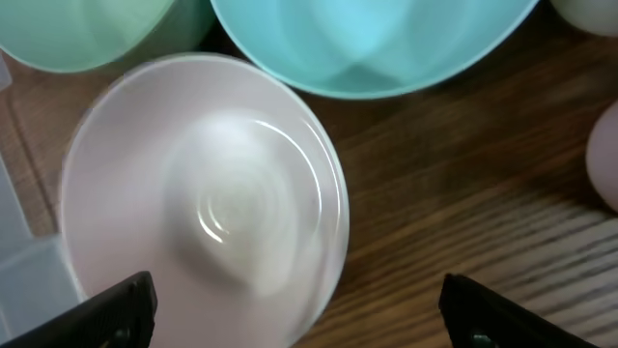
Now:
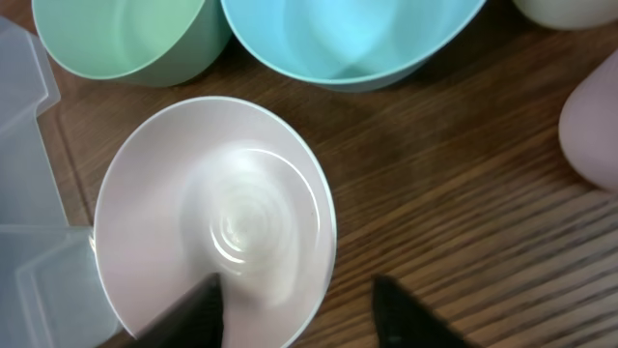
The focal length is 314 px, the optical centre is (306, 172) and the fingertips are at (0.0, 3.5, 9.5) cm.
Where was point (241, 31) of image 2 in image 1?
[229, 20]
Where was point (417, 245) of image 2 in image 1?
[422, 268]
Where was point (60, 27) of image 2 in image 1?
out of view
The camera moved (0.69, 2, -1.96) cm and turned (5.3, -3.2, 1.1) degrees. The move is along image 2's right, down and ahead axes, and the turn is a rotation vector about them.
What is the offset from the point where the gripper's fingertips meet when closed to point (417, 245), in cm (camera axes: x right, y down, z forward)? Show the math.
In image 1: (422, 268)
Lens distortion: small
With the camera's turn undone = (422, 268) rotated by (-5.3, 3.2, -1.1) degrees = (449, 301)
Disparity in y = 301 - 245 = 56 px
Pixels from centre = 301 - 172 = 129 px
Depth = (focal length · move down - pixels from centre · move ahead) / disparity = (314 · 2 - 129 · (-1.96)) / 56 = (628 - (-252.84)) / 56 = 880.84 / 56 = 15.7 cm
Right of the camera = (x - centre x) · depth / focal length = (417 - 306) · 15.7 / 314 = 5.5 cm
Down from the camera = (y - centre y) · depth / focal length = (245 - 172) · 15.7 / 314 = 3.6 cm
Offset = (right, down, depth) - fingertips = (5.5, 3.6, 15.7) - (0.0, 3.5, 9.5) = (5.5, 0.1, 6.2) cm
Would closing now pinch that exact spot? no
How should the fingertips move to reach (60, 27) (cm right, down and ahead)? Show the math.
In image 1: out of view, so can't triangulate
Depth ≈ 18.0 cm
Right of the camera ≈ -14.3 cm
Down from the camera ≈ -8.4 cm
Offset = (right, down, depth) - fingertips = (-14.3, -8.4, 18.0) - (0.0, 3.5, 9.5) = (-14.3, -11.9, 8.5) cm
Would closing now pinch that exact spot? no
